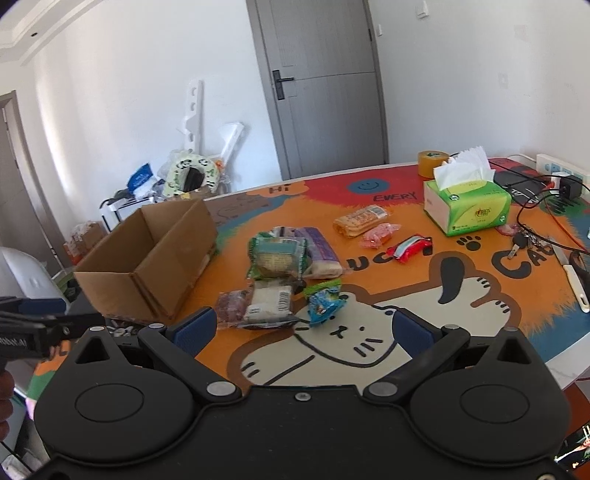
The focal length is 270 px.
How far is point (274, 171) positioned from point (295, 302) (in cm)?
188.0

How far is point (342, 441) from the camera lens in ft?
0.14

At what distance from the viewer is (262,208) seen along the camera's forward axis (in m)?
0.60

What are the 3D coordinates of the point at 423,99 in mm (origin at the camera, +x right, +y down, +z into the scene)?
(647, -771, 1234)

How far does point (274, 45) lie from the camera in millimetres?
1593

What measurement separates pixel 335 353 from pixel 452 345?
0.689ft

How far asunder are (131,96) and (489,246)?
240.7cm

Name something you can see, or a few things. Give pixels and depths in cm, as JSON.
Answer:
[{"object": "dark red packet", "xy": [231, 304], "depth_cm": 32.0}, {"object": "colourful cartoon mat", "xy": [378, 320], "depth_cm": 29.2}, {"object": "blue candy bag", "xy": [325, 301], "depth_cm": 29.4}, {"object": "pink packet", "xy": [379, 234], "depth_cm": 40.1}, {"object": "green-wrapped cake", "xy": [277, 258], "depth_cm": 34.8}, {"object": "red-white packet", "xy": [411, 249], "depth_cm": 36.5}]

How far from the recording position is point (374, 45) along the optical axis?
160.1 cm

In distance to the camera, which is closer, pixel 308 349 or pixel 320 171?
pixel 308 349

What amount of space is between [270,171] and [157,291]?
1901 millimetres

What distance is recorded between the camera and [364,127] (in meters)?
1.96

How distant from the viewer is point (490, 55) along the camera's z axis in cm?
61.3

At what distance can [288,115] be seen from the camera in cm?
188.4

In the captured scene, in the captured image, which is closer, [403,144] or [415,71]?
[415,71]

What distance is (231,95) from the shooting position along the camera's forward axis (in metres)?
1.76

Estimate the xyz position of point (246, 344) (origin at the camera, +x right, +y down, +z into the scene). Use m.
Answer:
(-0.064, 0.114, 0.295)

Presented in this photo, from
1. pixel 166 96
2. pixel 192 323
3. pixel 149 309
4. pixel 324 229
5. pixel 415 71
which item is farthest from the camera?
pixel 166 96
